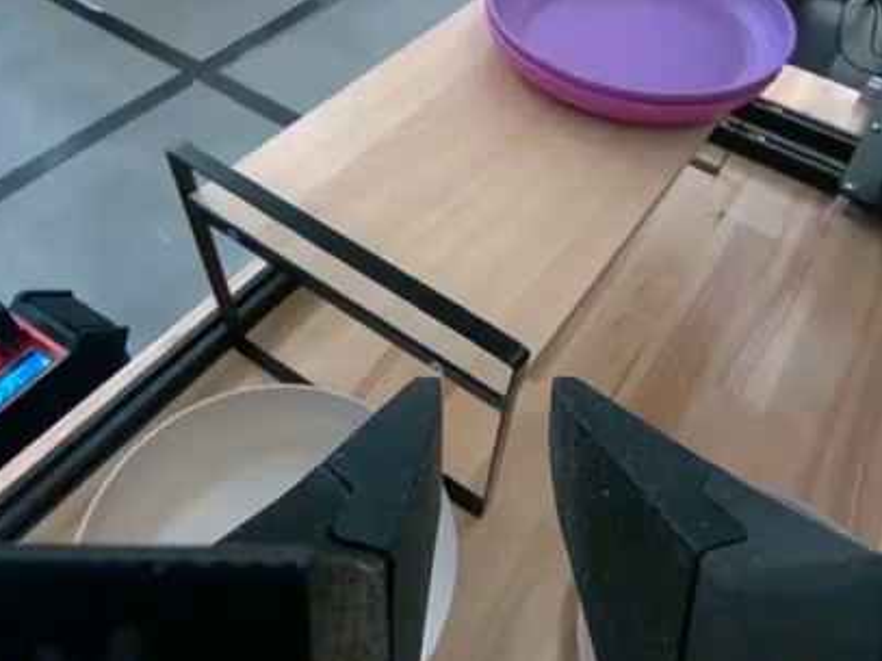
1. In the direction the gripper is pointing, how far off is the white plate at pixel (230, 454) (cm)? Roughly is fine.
About 27 centimetres, forward only.
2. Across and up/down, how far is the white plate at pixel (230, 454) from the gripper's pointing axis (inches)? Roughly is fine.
Move the gripper 5 inches left and 7 inches down.
